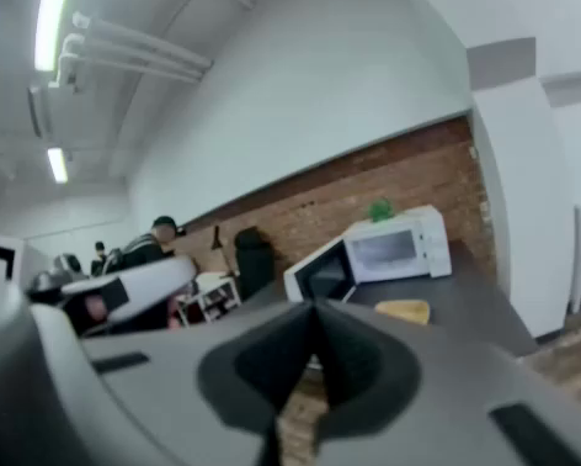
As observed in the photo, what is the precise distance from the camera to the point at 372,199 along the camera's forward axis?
3.341ft

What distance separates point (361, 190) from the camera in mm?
1044

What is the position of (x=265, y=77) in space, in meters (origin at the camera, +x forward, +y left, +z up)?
(1.079, 0.213, 1.121)

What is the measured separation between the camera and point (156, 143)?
2.347 meters

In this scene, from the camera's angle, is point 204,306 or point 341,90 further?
point 204,306

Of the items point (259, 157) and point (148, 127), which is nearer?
point (259, 157)

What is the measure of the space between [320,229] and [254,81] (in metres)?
1.233

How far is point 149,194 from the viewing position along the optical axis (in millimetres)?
2825

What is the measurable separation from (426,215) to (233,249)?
1731 mm

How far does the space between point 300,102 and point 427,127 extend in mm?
767

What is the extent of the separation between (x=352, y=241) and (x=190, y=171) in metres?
1.871

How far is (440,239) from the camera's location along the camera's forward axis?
0.557 m

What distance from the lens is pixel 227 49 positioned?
48.29 inches

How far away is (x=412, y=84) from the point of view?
0.623m

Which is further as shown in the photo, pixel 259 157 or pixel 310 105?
pixel 259 157

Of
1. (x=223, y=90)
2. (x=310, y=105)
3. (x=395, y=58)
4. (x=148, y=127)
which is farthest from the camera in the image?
(x=148, y=127)

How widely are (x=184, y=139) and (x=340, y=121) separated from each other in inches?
72.08

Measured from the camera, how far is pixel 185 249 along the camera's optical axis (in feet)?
8.638

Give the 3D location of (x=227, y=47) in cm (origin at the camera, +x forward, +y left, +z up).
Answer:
(121.9, 65.7, 170.5)

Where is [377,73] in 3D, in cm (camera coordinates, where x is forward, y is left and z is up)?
(70.0, -44.4, 83.7)

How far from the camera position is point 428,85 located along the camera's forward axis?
582mm

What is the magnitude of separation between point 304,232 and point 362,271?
0.602m

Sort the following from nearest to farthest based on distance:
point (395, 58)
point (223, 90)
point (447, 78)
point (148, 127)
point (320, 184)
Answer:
1. point (447, 78)
2. point (395, 58)
3. point (320, 184)
4. point (223, 90)
5. point (148, 127)
